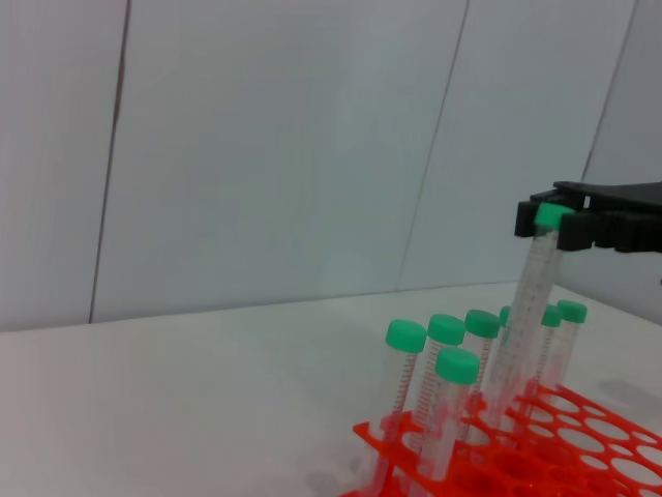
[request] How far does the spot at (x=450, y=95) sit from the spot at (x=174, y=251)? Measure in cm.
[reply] 35.7cm.
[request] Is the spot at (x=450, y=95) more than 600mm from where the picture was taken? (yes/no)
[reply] Yes.
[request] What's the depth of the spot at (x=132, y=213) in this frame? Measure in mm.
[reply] 533mm.
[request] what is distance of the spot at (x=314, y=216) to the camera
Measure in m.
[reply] 0.657m.
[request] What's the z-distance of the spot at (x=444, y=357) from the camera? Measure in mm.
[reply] 309mm.
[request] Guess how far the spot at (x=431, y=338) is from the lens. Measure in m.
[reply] 0.358m.
